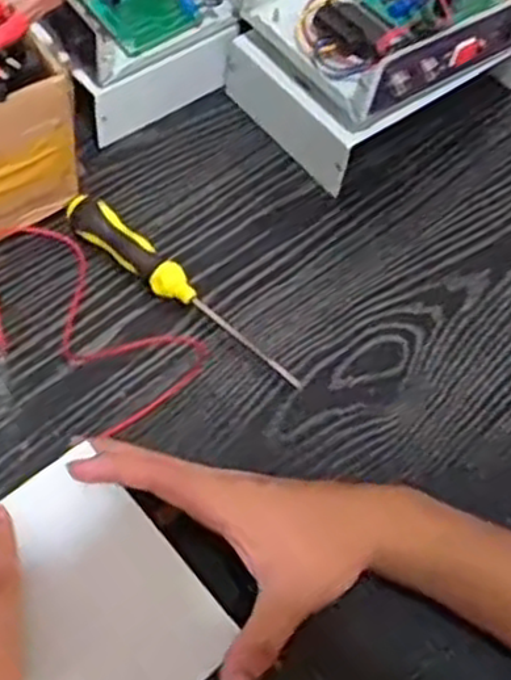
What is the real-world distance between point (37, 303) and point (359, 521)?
288 mm

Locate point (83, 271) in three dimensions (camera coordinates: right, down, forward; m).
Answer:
(-0.127, -0.051, 0.645)

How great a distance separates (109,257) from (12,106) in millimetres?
131

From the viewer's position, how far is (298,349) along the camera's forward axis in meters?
0.63

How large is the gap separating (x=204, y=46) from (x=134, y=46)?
0.210ft

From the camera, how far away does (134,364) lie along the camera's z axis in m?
0.62

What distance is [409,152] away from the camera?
0.73 m

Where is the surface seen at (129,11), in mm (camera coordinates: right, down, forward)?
(-100, -261, 685)

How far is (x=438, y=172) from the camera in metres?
0.73

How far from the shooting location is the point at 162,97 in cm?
70.4

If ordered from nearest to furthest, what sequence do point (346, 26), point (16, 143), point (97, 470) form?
1. point (97, 470)
2. point (16, 143)
3. point (346, 26)

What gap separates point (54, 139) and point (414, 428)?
12.56 inches

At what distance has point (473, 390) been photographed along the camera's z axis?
0.65 metres

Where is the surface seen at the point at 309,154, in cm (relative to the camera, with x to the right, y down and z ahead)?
(4.2, -14.7, 69.9)

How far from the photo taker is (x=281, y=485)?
1.681 ft

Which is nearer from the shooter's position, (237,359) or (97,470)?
(97,470)

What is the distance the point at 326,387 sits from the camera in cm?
62.7

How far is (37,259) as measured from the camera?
2.136ft

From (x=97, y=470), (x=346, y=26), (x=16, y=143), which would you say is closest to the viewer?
(x=97, y=470)

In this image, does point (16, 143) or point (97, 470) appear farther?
point (16, 143)

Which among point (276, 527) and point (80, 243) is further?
point (80, 243)

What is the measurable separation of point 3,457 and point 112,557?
12.2cm

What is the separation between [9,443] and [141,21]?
34.5cm
